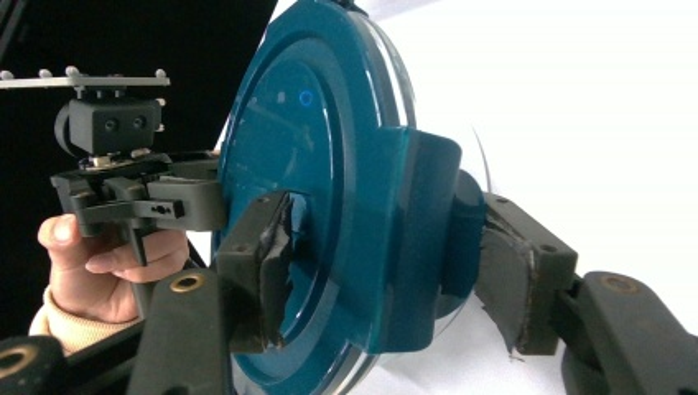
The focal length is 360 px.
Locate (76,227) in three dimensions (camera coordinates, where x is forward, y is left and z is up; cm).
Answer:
(19.7, 15.0, -1.7)

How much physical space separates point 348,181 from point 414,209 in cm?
1.8

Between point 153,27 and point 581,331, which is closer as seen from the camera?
point 581,331

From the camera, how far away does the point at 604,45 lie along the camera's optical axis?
137 mm

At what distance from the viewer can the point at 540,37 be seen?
6.28 inches

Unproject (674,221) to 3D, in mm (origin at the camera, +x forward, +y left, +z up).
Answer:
(105, -97, -7)

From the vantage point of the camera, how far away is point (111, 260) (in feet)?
0.735

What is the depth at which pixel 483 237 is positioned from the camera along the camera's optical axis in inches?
3.35

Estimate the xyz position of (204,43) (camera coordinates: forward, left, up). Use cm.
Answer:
(101.9, 41.0, 44.0)

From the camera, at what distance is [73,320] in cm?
25.8

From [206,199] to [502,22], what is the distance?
0.170 meters

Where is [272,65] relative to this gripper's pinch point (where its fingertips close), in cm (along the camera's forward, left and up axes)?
(2.1, 3.7, 5.6)

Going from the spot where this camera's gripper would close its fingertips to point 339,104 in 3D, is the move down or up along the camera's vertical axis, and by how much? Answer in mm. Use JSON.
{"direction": "up", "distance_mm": 29}

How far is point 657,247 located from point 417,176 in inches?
3.49

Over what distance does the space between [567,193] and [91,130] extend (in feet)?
0.825

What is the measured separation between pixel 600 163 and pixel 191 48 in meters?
1.116

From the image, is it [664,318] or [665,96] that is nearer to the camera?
[664,318]

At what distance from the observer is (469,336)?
0.141 m

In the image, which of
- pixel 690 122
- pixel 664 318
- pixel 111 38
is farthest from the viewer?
pixel 111 38

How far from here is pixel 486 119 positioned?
168mm

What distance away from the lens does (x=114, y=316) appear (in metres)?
0.271

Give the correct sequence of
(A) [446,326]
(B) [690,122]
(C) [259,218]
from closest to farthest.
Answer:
(C) [259,218] < (B) [690,122] < (A) [446,326]

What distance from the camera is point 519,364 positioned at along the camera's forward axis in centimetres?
12.4

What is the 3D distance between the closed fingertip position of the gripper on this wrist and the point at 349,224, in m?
0.032

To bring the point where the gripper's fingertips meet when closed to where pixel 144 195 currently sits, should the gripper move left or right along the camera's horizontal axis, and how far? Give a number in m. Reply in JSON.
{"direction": "left", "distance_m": 0.111}

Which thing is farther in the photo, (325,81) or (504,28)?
(504,28)

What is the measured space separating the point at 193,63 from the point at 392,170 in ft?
3.724
